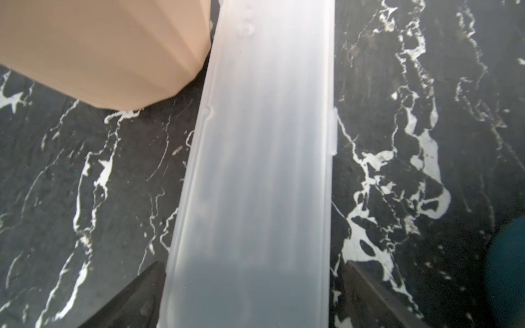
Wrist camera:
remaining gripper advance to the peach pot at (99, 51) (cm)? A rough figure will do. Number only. 2
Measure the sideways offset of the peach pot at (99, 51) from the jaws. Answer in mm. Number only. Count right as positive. -60
